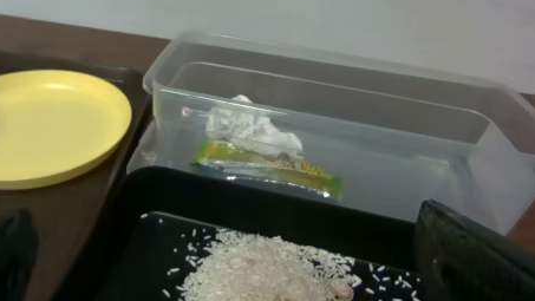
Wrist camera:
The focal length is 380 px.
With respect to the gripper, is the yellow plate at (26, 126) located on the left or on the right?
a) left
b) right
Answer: a) left
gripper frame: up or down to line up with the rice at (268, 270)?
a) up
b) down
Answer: b) down
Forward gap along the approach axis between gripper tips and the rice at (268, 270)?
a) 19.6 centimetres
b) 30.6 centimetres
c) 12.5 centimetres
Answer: c) 12.5 centimetres
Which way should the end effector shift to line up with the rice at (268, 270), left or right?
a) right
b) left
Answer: a) right
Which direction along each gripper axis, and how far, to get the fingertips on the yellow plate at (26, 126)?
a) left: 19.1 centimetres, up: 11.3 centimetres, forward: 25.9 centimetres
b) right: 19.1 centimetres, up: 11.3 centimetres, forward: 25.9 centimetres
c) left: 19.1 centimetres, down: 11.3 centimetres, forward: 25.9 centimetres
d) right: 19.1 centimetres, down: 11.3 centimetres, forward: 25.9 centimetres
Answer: c) left: 19.1 centimetres, down: 11.3 centimetres, forward: 25.9 centimetres
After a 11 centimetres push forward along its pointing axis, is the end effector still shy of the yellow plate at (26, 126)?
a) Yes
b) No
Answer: a) Yes
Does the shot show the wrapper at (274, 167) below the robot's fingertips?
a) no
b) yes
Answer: a) no
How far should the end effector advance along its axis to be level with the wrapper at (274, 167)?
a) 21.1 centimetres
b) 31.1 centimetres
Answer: a) 21.1 centimetres
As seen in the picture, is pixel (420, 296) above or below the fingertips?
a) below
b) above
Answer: a) below
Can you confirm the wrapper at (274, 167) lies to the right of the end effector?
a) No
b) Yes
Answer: b) Yes
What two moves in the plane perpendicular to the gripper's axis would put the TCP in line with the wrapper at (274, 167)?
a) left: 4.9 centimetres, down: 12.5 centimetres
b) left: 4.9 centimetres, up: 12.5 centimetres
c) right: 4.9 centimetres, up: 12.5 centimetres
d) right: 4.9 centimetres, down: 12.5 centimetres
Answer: d) right: 4.9 centimetres, down: 12.5 centimetres
